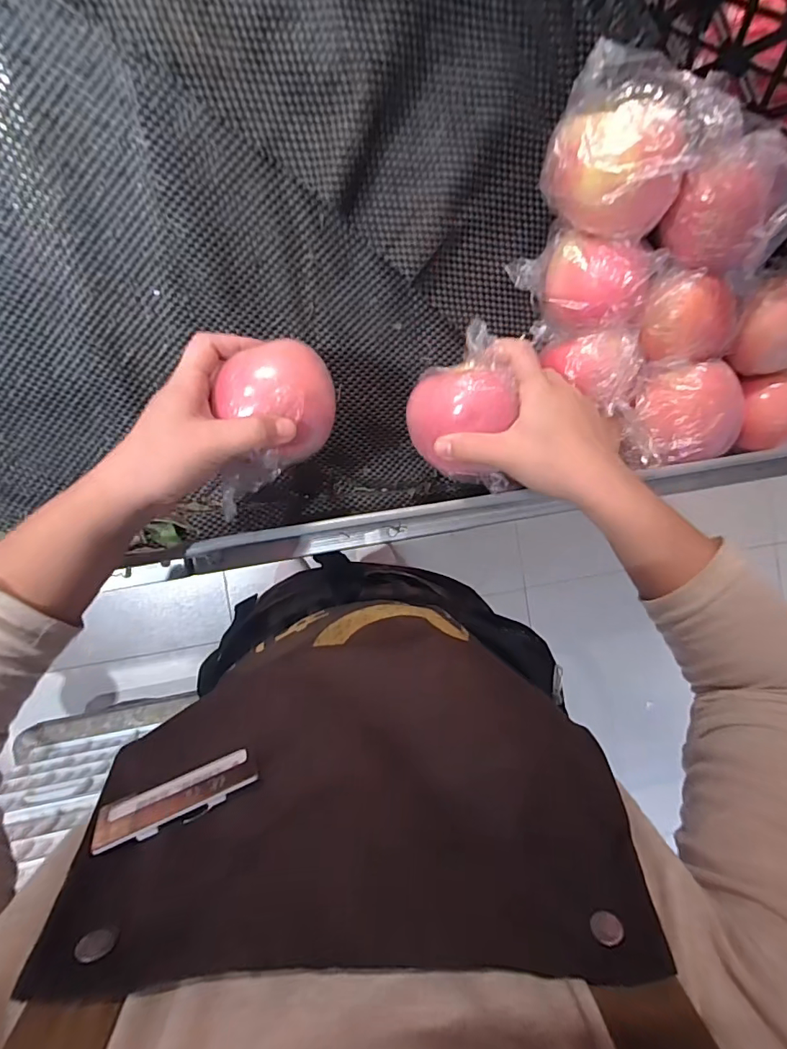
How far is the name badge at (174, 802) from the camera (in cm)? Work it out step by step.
Edges: (91, 837), (256, 767)
Physical span: about 8.3 cm
Apparent span = sqrt((256 - 91)^2 + (837 - 767)^2) = 179 px
Focal length: about 500 px
Distance = focal length * physical span / apparent span = 500 * 8.3 / 179 = 23.2 cm
